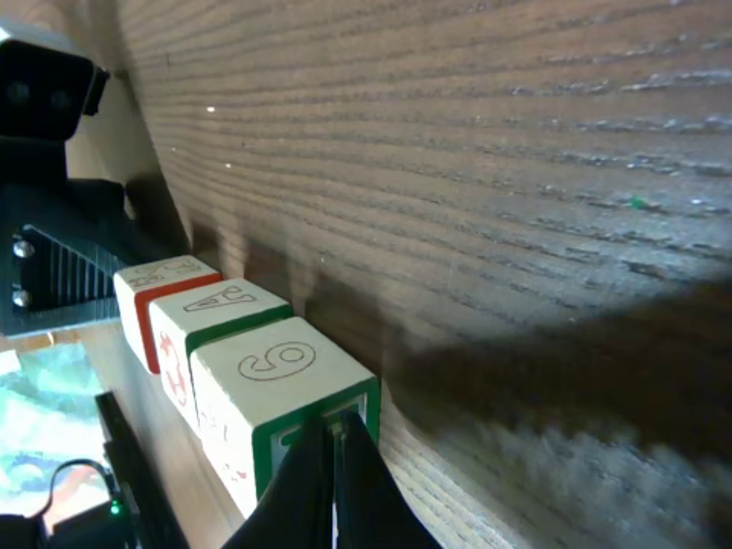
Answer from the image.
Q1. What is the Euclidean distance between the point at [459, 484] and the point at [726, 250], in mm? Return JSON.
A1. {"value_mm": 59}

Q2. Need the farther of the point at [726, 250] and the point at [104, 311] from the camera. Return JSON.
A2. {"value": "point at [104, 311]"}

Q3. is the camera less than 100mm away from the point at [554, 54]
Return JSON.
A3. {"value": true}

